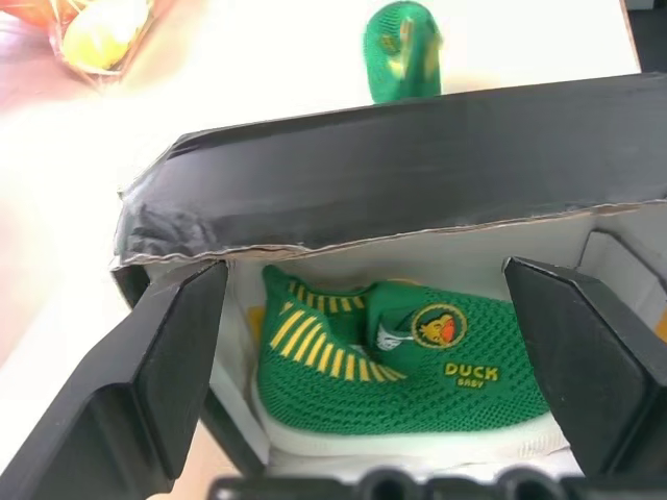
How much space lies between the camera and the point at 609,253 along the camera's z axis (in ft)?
0.473

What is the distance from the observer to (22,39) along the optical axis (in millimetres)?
400

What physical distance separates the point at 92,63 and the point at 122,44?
3.1cm

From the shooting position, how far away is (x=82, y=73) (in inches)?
14.43

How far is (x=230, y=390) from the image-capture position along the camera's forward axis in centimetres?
13.1

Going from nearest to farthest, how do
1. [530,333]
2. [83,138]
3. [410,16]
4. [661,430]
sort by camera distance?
[661,430], [530,333], [410,16], [83,138]

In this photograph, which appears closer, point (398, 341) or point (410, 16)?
point (398, 341)

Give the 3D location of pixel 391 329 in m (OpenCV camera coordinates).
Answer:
(0.023, 0.031, 0.163)

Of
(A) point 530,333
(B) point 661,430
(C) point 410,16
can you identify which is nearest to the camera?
(B) point 661,430

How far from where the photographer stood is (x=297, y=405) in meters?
0.158

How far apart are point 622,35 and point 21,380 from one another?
49.4cm

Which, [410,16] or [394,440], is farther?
[410,16]

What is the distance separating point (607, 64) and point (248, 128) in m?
0.338

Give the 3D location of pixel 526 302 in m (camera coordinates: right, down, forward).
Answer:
(0.045, 0.012, 0.094)

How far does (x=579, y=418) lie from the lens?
7.6 centimetres

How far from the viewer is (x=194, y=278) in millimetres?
83

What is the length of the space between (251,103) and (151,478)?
313mm

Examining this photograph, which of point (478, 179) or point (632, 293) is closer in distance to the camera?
point (478, 179)

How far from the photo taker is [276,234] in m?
0.091

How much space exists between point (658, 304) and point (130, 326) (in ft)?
0.483

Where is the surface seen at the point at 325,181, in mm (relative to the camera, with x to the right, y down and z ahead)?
(-2, -16, 96)

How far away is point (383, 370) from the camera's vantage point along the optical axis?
0.161m
